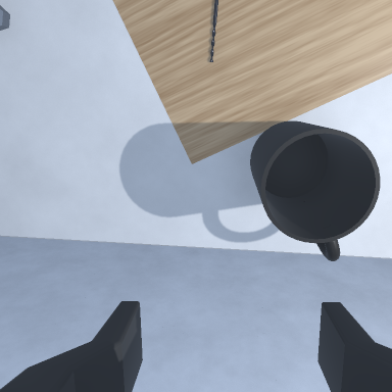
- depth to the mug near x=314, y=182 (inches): 12.5
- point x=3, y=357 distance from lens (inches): 16.0
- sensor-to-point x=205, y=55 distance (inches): 11.9
